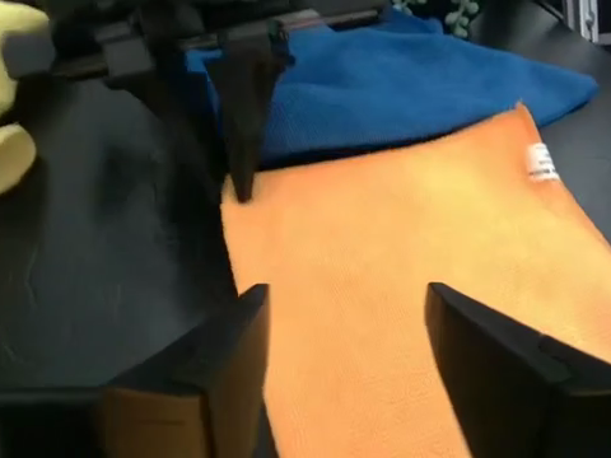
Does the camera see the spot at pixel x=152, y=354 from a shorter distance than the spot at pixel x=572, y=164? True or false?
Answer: true
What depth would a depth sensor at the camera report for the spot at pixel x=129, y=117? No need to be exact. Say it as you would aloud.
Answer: twenty-seven centimetres
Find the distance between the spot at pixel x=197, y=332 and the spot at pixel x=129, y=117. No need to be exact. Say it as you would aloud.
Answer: twenty-three centimetres
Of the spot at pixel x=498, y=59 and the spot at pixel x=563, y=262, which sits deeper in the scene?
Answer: the spot at pixel x=498, y=59
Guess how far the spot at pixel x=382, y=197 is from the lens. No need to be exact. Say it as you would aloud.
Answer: twenty-three centimetres
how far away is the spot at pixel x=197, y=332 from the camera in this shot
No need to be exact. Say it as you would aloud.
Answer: eight centimetres
